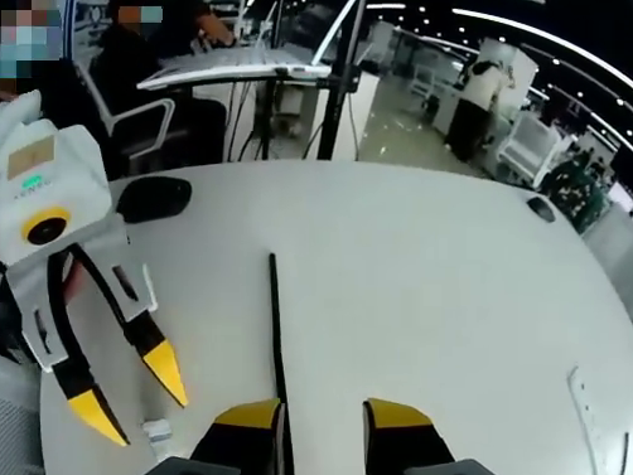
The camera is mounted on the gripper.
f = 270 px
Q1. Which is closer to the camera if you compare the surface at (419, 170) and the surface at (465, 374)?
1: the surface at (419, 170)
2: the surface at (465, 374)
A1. 2: the surface at (465, 374)

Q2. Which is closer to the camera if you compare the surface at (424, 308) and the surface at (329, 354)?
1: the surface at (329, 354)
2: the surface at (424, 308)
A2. 1: the surface at (329, 354)

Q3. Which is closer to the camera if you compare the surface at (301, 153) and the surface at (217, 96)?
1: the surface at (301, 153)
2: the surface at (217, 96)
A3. 2: the surface at (217, 96)

